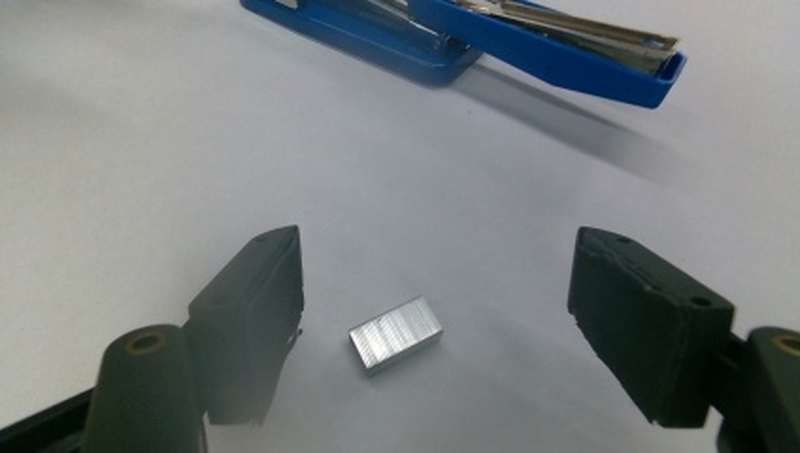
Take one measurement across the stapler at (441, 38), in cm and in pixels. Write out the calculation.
Real size: about 18.2 cm
Edges: (280, 23), (683, 63)
Apparent size = sqrt((683 - 280)^2 + (63 - 23)^2) = 405 px
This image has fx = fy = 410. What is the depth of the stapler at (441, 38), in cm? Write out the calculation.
Depth = focal length * real size / apparent size = 410 * 18.2 / 405 = 18.4 cm
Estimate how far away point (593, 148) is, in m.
0.171
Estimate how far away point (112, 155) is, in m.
0.157
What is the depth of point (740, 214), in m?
0.155
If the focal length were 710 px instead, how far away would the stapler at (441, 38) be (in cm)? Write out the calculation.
Depth = focal length * real size / apparent size = 710 * 18.2 / 405 = 31.9 cm
